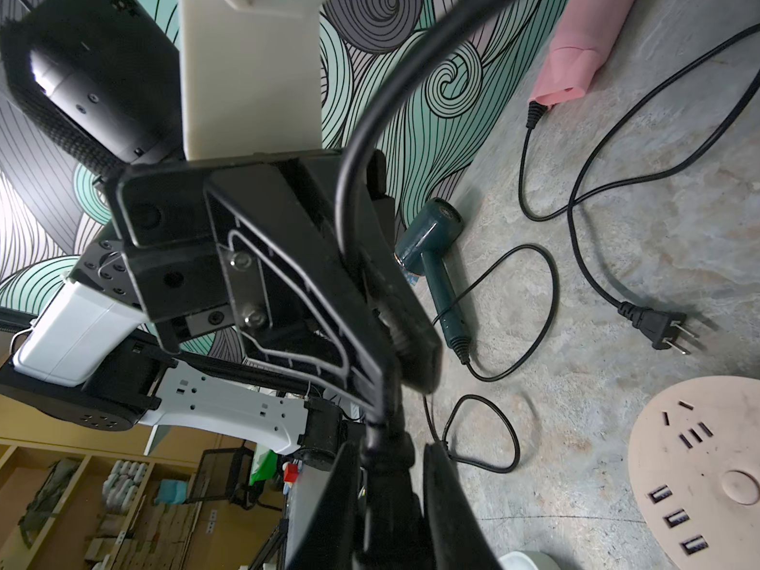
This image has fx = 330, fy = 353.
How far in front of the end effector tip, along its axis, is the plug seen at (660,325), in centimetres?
13.4 centimetres

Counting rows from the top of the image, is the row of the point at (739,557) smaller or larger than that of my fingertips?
larger

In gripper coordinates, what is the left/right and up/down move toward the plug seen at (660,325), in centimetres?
19.5 centimetres to the right and 4.6 centimetres down

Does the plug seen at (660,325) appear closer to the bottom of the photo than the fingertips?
no

